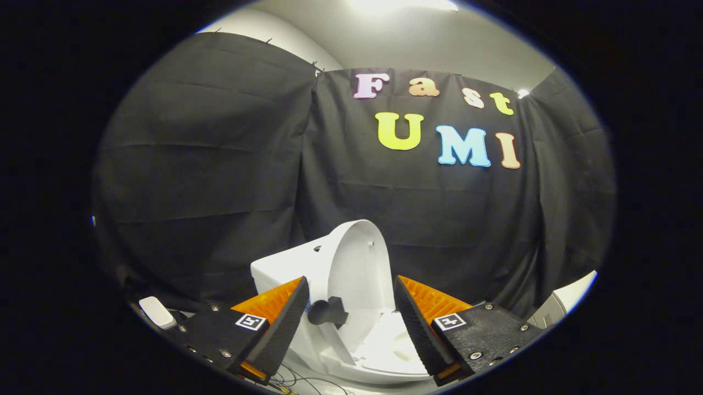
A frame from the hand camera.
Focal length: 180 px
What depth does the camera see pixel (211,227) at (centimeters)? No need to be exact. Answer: 65 cm
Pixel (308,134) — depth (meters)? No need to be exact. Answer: 1.14 m
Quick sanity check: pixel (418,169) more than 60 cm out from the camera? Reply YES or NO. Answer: YES
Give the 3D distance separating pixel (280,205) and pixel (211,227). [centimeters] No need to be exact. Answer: 44 cm
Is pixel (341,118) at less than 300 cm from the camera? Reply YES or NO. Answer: YES
